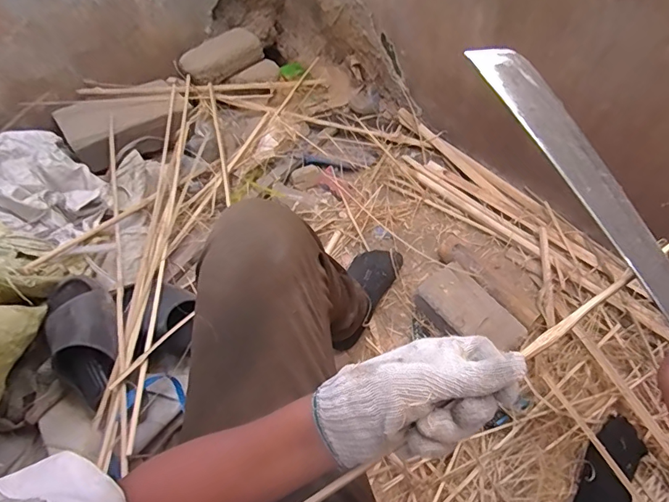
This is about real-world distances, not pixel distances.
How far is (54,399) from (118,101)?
0.69 m

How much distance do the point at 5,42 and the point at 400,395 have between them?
42.95 inches

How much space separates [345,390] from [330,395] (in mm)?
13

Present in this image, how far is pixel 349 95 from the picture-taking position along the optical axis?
4.075ft

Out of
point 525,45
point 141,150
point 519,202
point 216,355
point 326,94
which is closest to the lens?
point 216,355

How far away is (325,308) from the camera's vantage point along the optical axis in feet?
1.53

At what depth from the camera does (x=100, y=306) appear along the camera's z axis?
79.1 centimetres

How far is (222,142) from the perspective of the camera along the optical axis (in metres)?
1.10

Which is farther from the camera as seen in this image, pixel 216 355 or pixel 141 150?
pixel 141 150

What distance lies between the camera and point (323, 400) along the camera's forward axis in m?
0.32

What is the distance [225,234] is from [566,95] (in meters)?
0.64

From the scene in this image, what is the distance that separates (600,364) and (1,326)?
0.91 meters

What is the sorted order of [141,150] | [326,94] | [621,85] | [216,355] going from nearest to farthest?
[216,355] < [621,85] < [141,150] < [326,94]

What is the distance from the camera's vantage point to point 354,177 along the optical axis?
41.39 inches

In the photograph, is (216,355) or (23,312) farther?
(23,312)

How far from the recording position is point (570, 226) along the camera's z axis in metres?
0.88

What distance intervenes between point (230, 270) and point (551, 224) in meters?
0.74

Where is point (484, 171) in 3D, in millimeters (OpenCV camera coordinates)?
(355, -185, 1010)

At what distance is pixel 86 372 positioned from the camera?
2.470 ft

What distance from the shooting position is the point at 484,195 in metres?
0.97

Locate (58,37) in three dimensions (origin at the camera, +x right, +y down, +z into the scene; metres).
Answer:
(-0.564, -0.438, 1.029)

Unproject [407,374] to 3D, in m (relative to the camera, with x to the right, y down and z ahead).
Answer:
(0.053, 0.088, 0.300)

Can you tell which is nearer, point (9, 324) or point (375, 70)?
point (9, 324)
